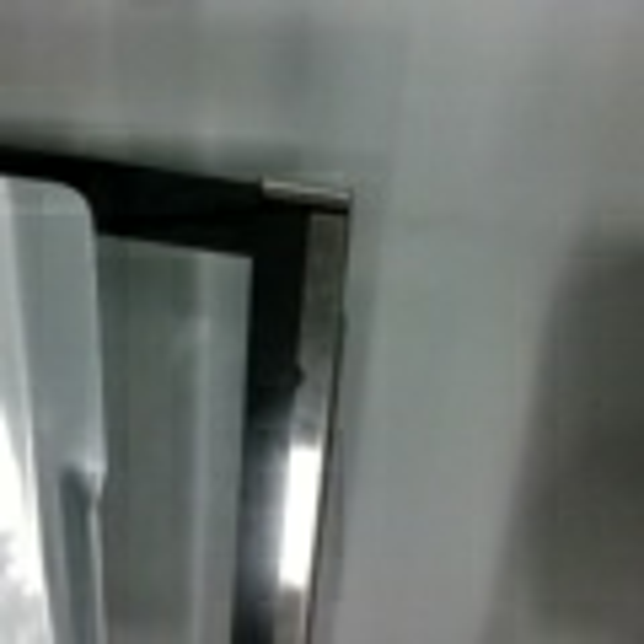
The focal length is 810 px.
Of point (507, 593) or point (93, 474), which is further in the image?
point (507, 593)

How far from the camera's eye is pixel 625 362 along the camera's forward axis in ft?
1.039

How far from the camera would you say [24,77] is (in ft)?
0.928

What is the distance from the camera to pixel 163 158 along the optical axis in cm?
29.1

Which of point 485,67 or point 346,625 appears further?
point 346,625

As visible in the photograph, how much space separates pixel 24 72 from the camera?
0.282 metres

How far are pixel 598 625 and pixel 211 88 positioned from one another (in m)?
0.280

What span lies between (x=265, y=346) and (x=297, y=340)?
0.011 m

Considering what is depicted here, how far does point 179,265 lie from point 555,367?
5.88 inches

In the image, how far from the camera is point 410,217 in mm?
295

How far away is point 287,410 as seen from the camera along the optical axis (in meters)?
0.277

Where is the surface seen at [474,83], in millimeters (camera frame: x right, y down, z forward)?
(44, -89, 275)

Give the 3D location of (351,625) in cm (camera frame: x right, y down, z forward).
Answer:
(0.4, 12.8, 37.7)

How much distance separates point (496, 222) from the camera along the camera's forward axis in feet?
0.968

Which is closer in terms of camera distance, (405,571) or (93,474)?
(93,474)

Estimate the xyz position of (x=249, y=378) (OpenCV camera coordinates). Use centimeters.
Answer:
(-3.2, 1.0, 27.3)

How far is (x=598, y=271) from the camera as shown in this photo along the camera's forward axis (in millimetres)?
301

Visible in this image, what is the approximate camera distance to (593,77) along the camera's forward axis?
0.895 ft

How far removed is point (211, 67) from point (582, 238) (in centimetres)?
14.4

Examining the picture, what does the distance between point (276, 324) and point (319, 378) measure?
0.023 metres

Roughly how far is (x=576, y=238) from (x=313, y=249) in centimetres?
10.6
